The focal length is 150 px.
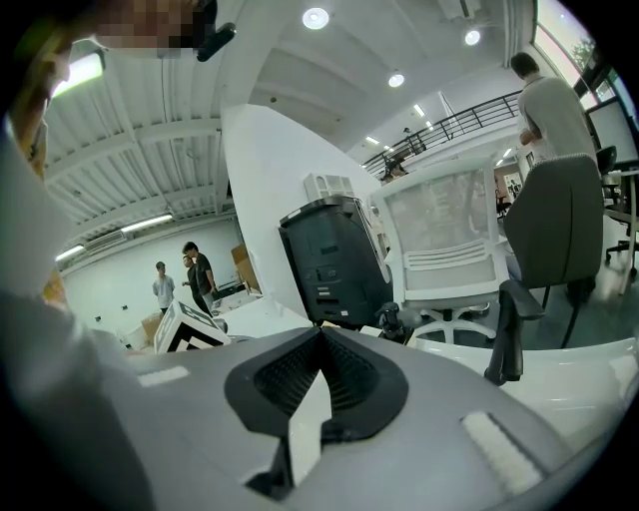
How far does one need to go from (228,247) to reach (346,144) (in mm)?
5874

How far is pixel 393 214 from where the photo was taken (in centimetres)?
54.2

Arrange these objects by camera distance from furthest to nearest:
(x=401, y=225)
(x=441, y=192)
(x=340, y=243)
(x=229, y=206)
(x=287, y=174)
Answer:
(x=229, y=206) > (x=287, y=174) > (x=340, y=243) > (x=401, y=225) > (x=441, y=192)

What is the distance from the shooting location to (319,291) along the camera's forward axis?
3.498 feet

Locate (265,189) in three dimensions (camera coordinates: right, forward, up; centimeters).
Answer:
(-46.7, 114.7, 52.4)

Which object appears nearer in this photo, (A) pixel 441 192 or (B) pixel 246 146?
(A) pixel 441 192

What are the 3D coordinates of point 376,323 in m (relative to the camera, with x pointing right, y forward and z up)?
(0.375, 0.932, -0.486)

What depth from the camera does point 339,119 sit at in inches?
192.25

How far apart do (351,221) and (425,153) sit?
5122 millimetres

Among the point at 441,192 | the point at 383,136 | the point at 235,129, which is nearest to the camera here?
the point at 441,192

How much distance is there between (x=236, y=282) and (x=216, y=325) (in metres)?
2.55

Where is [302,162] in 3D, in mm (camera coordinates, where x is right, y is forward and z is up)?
(-352, 2452, 1622)

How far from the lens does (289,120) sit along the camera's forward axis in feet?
7.93

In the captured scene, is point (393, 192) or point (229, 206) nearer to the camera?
point (393, 192)

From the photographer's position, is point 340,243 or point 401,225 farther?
point 340,243

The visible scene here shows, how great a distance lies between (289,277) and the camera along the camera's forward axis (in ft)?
3.74

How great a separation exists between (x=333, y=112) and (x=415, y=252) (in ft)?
21.82

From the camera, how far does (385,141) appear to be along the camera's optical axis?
4947 millimetres

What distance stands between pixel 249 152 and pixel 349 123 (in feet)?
19.43

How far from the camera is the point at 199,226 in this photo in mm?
3366

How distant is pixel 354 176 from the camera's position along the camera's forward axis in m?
3.32

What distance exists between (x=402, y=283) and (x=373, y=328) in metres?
0.29

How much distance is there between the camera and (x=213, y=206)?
3.32 meters
